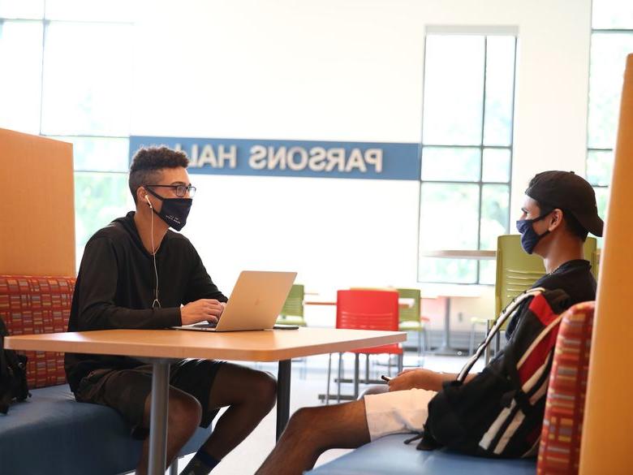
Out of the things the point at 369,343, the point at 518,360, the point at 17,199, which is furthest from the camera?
the point at 17,199

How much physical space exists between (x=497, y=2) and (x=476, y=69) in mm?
899

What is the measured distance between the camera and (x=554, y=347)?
1.84 m

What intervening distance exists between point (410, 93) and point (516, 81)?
4.67ft

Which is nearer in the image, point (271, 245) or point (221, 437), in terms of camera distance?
point (221, 437)

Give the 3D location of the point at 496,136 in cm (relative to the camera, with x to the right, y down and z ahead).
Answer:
(240, -136, 1131)

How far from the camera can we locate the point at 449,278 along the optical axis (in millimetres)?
11258

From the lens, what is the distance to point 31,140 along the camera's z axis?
11.8ft

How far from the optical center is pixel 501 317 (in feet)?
6.57

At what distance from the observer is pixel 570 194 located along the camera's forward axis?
232cm

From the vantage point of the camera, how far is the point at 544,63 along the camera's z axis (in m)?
11.1

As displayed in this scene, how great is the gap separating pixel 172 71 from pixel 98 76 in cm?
116

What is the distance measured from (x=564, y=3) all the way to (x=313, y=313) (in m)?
5.24

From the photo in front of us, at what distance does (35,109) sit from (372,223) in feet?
16.6

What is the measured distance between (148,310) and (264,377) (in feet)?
1.65

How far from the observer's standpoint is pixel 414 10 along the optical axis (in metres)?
11.3

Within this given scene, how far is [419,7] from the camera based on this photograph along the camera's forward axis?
11289 mm

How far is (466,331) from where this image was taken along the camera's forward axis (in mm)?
11016

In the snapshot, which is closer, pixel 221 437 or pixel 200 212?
pixel 221 437

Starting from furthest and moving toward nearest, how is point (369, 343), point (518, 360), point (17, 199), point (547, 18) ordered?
point (547, 18) > point (17, 199) > point (369, 343) > point (518, 360)

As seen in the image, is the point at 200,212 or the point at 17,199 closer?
the point at 17,199

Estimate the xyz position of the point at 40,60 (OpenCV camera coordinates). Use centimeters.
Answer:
(-391, -250, 1198)

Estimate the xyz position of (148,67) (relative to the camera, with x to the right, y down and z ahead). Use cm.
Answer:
(-232, -235, 1171)
